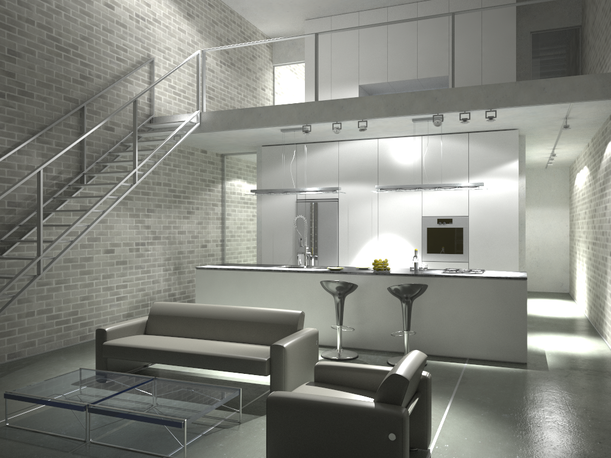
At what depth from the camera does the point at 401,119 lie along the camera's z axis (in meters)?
7.12

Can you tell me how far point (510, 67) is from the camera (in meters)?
9.77

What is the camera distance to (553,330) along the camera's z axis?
7.94 m

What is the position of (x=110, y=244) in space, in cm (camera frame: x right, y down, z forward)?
(-279, 22, 755)

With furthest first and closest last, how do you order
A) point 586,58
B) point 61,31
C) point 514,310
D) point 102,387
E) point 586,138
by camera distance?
1. point 586,58
2. point 586,138
3. point 61,31
4. point 514,310
5. point 102,387

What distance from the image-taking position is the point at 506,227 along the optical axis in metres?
7.81

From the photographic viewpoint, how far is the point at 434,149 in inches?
323

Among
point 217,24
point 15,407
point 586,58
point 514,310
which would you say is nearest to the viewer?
point 15,407

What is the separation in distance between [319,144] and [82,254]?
412 centimetres

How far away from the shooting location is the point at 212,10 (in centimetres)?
1007

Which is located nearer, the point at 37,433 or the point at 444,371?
the point at 37,433

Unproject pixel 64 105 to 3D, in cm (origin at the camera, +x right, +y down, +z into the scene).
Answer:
(-310, -159, 681)

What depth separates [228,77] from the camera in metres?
10.6

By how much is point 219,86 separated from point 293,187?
279 centimetres

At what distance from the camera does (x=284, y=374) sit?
4.52 m

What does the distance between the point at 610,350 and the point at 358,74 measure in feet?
22.6

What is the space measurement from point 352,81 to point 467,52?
229cm

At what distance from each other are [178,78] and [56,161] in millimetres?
3097

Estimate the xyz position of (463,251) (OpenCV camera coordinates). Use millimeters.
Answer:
(2405, 340, 8032)

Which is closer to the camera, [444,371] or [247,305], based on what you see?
[444,371]

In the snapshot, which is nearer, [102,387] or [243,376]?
[102,387]

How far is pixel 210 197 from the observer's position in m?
9.99

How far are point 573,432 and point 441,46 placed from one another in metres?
8.08
